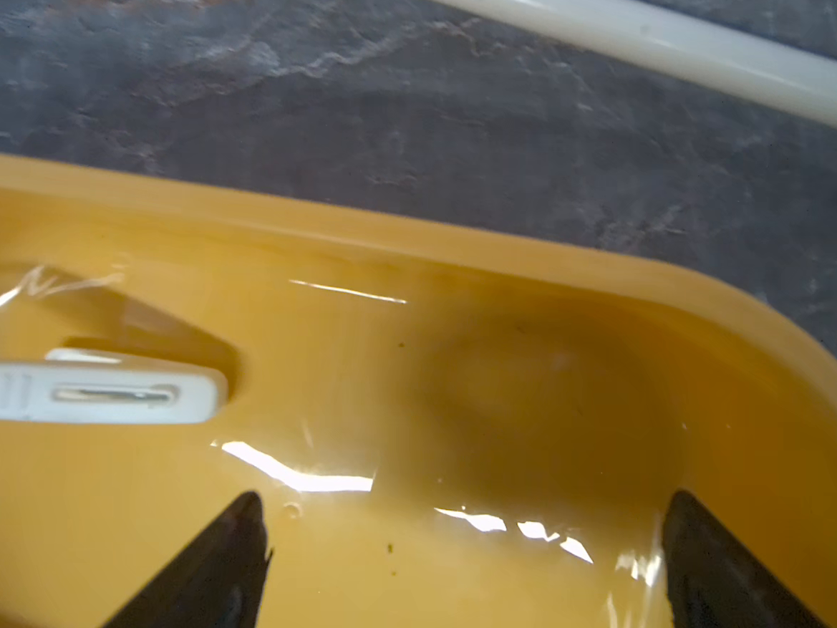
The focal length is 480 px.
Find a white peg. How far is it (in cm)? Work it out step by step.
Pixel: (31, 391)
Edge pixels: (31, 422), (32, 363)
Span in the image = sqrt((32 - 31)^2 + (422 - 363)^2) = 59 px
True span: about 1.6 cm
Distance = focal length * true span / span in the image = 480 * 1.6 / 59 = 13.0 cm
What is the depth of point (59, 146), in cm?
15.4
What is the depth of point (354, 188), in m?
0.144
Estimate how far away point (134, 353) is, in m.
0.146
